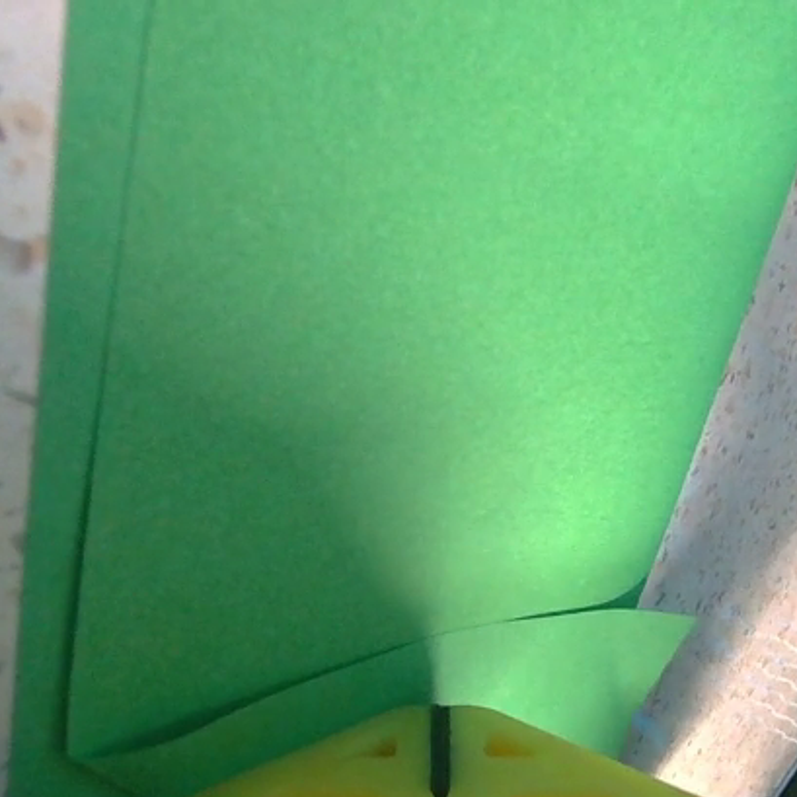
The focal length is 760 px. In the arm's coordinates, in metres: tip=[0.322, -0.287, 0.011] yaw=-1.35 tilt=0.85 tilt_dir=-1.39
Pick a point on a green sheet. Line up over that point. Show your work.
Green sheet: at (404, 267)
Going straight down, the gripper lands at: (420, 731)
Error right in the picture ≈ -0.002 m
Error up in the picture ≈ 0.059 m
Picture right, in the arm's axes = (cos(yaw), sin(yaw)) = (cos(-1.35), sin(-1.35)) = (0.219, -0.976)
Picture up, in the arm's axes = (-sin(yaw), cos(yaw)) = (0.976, 0.219)
Move = error right × picture right + error up × picture up = -0.002 × (0.219, -0.976) + 0.059 × (0.976, 0.219) = (0.057, 0.015) m
Target = tip + move = (0.322, -0.287) + (0.057, 0.015) = (0.379, -0.272) m
Length of the move = √(0.057² + 0.015²) = 0.059 m
Lined up to begin with (within 0.02 m)? 0.059 ≥ 0.02, so no
